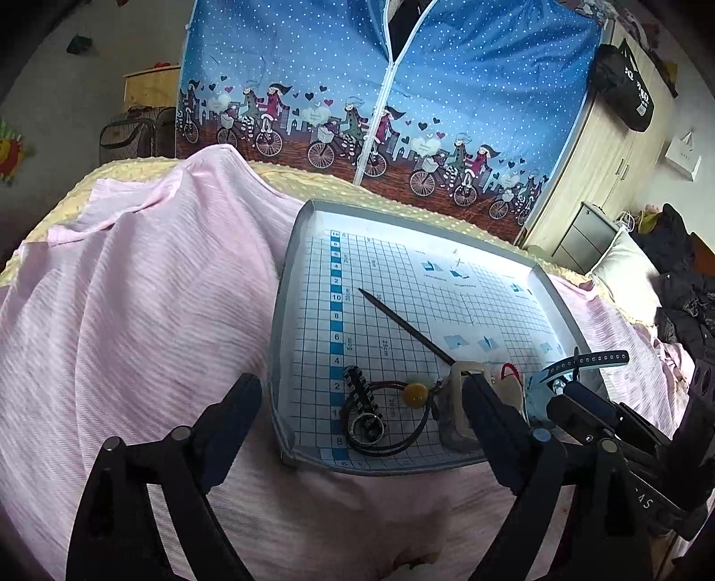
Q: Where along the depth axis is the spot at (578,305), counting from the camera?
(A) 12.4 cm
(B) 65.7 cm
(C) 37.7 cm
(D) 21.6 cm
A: C
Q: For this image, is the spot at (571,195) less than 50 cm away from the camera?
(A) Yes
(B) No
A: B
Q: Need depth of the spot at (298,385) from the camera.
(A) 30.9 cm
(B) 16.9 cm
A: B
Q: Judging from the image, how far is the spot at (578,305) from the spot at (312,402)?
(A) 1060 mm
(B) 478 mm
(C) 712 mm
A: B
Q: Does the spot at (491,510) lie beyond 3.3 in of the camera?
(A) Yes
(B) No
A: A
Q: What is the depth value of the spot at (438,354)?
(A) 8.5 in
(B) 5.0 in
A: A
